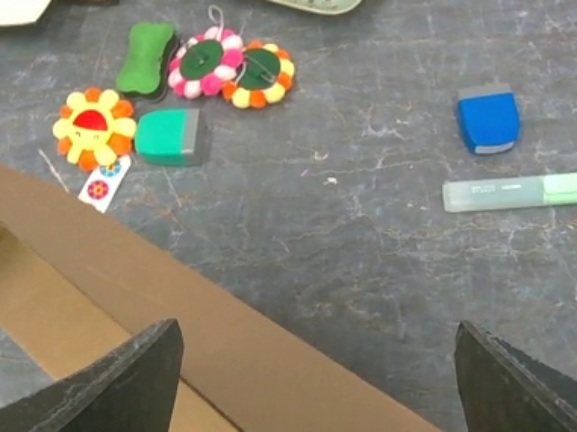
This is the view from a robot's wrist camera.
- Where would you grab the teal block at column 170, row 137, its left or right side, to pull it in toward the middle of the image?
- right
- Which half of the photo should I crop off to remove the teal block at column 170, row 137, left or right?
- left
